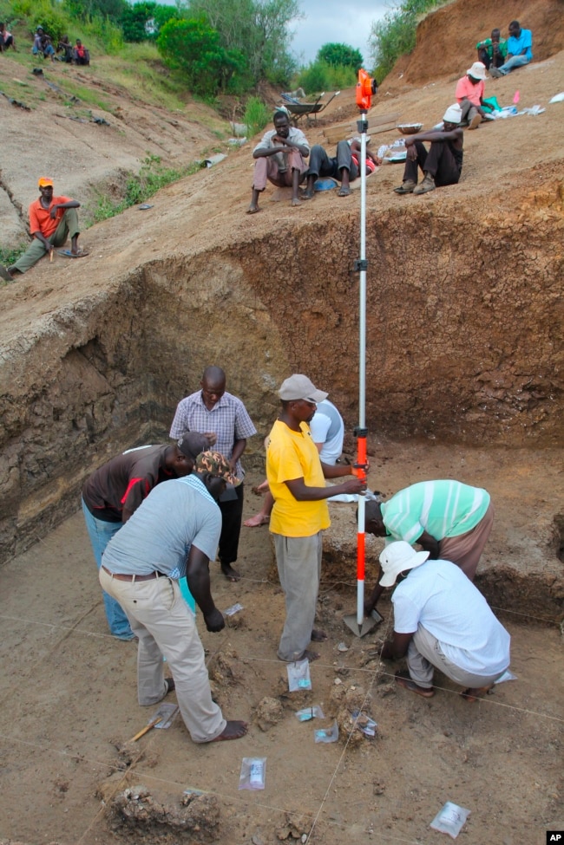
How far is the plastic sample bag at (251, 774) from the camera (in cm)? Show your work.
Endpoints: (251, 757), (251, 791)
True size ~ 16.4 cm
Apparent size = 791 - 757 = 34 px
Focal length ~ 620 px
Depth = focal length * true size / apparent size = 620 * 16.4 / 34 = 299.1 cm
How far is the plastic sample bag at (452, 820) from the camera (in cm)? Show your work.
Endpoints: (456, 804), (442, 833)
True size ~ 14.4 cm
Apparent size = sqrt((456 - 442)**2 + (833 - 804)**2) = 32 px
Depth = focal length * true size / apparent size = 620 * 14.4 / 32 = 279.0 cm
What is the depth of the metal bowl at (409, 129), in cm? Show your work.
Endpoints: (396, 128), (422, 126)
True size ~ 34.6 cm
Apparent size = sqrt((422 - 396)**2 + (128 - 126)**2) = 26 px
Depth = focal length * true size / apparent size = 620 * 34.6 / 26 = 825.1 cm
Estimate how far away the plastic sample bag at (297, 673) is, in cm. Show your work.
Endpoints: (296, 661), (300, 691)
True size ~ 17.9 cm
Apparent size = sqrt((300 - 296)**2 + (691 - 661)**2) = 30 px
Depth = focal length * true size / apparent size = 620 * 17.9 / 30 = 369.9 cm
